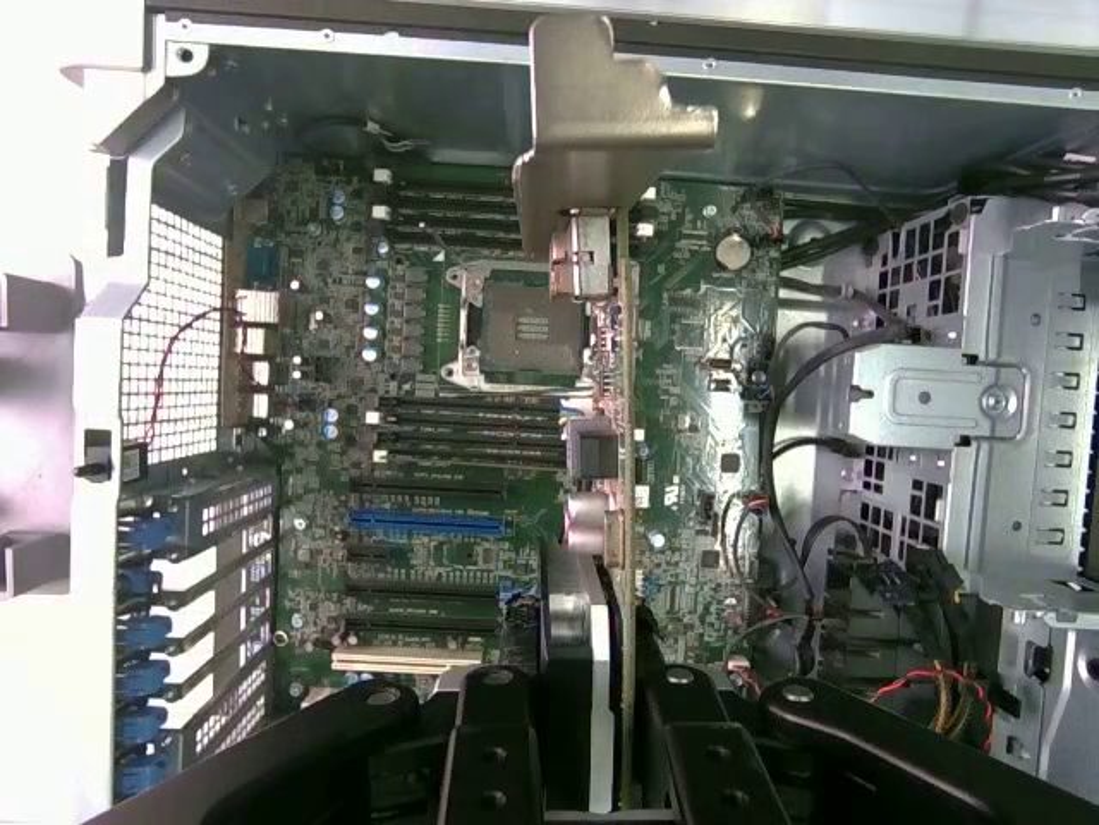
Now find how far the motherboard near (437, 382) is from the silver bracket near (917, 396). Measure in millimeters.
251

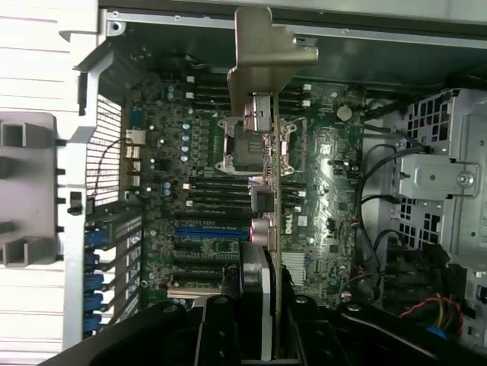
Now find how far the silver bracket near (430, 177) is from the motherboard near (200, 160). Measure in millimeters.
267

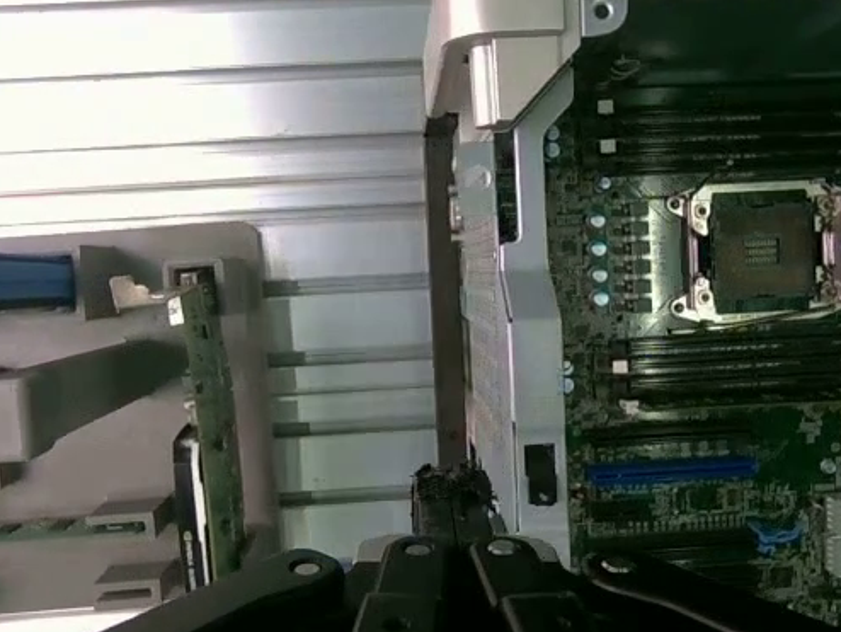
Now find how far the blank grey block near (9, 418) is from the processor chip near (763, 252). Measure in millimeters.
360

